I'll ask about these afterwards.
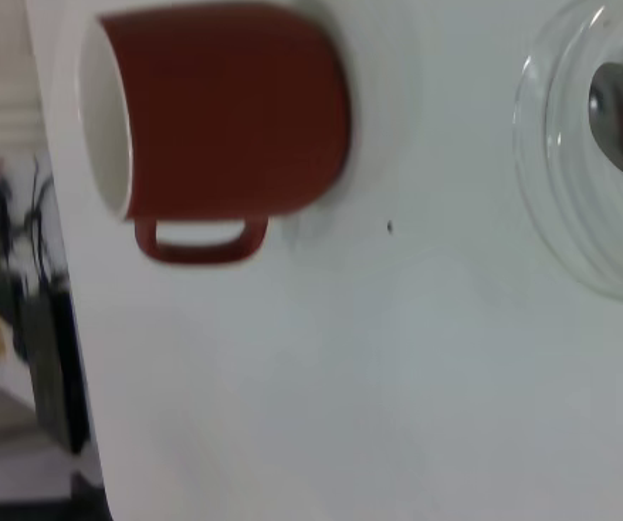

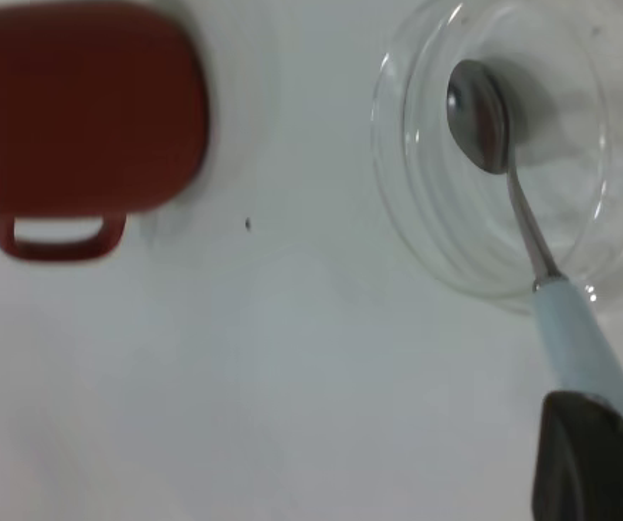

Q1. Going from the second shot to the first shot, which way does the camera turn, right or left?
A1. Left

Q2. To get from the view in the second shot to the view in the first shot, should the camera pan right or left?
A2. Left

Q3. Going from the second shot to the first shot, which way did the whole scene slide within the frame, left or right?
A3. Right

